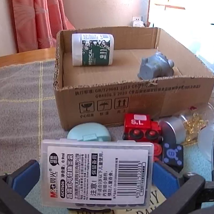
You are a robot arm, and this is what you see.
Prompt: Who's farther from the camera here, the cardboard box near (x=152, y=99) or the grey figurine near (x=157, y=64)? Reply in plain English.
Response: The grey figurine is more distant.

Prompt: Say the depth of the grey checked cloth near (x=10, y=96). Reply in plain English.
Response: The camera is 350 mm from the grey checked cloth near (x=10, y=96).

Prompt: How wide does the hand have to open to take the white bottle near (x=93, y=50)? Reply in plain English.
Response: Around 83 mm across.

